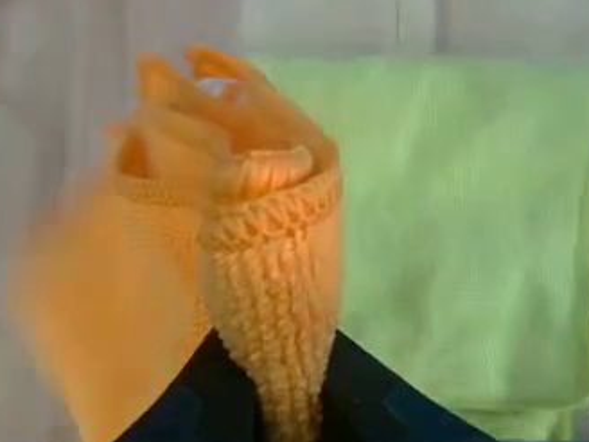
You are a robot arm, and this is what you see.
Depth of the spot at pixel (548, 115) minus depth of the spot at pixel (266, 167) in m?
Answer: 0.156 metres
Need depth of the spot at pixel (85, 155) from the camera. Answer in m.
Answer: 0.287 metres
distance camera the spot at pixel (279, 376)
Answer in m.
Answer: 0.079 metres
How far does the spot at pixel (302, 171) lie from the point of view of this shot in m?
Answer: 0.086 metres
Estimate the distance from the camera to the spot at pixel (311, 383). Answer in m.
Answer: 0.076 metres
